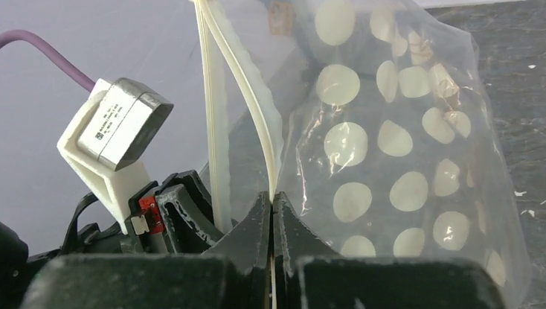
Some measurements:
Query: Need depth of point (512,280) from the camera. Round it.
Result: 31 cm
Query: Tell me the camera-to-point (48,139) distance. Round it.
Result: 52 cm
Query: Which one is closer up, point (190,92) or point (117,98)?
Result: Point (117,98)
